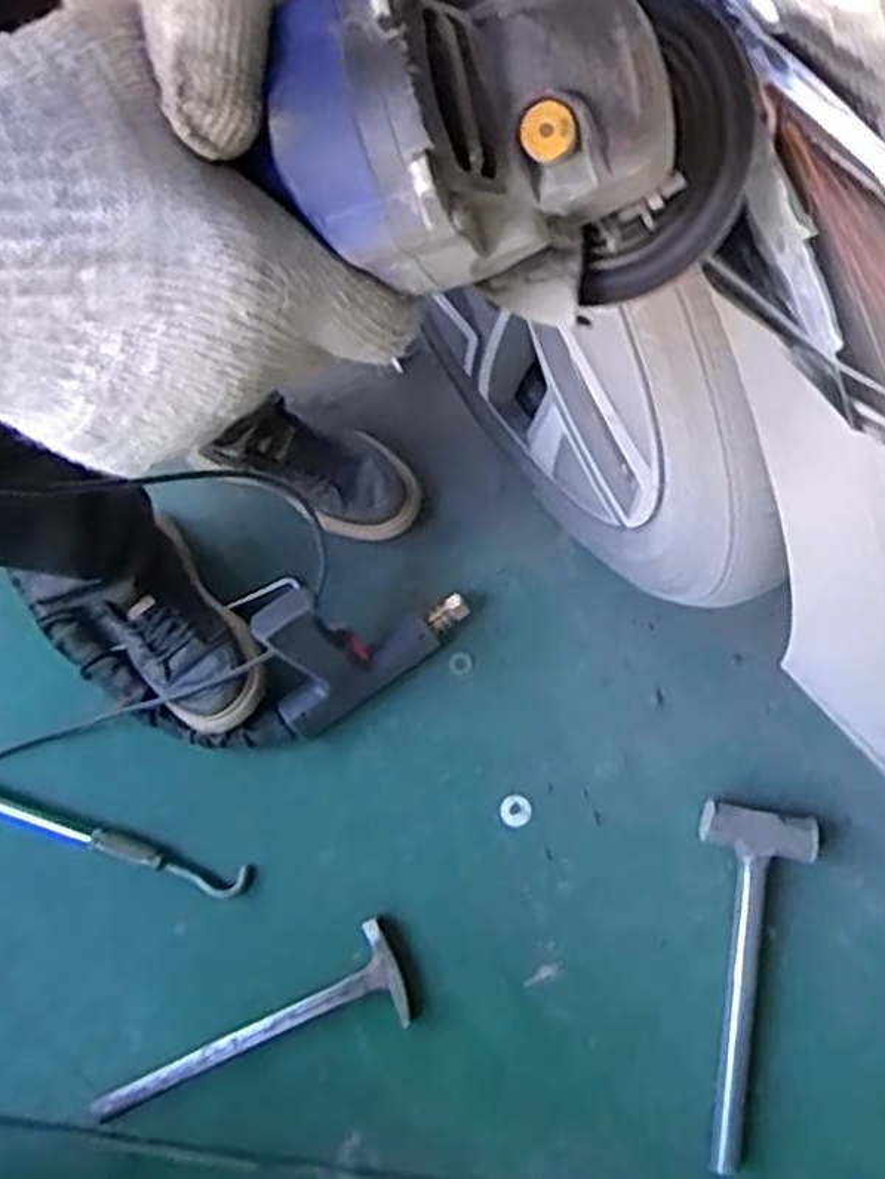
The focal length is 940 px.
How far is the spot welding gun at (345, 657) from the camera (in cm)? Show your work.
Edge pixels: (278, 722), (461, 593)
Actual size across the view ~ 21.2 cm
Size in the image = sqrt((461 - 278)**2 + (722 - 593)**2) = 224 px
Depth = focal length * actual size / size in the image = 940 * 21.2 / 224 = 89.0 cm
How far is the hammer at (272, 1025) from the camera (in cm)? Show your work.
Edge pixels: (98, 1121), (387, 930)
Actual size across the view ~ 31.6 cm
Size in the image = sqrt((387 - 98)**2 + (1121 - 930)**2) = 346 px
Depth = focal length * actual size / size in the image = 940 * 31.6 / 346 = 85.8 cm
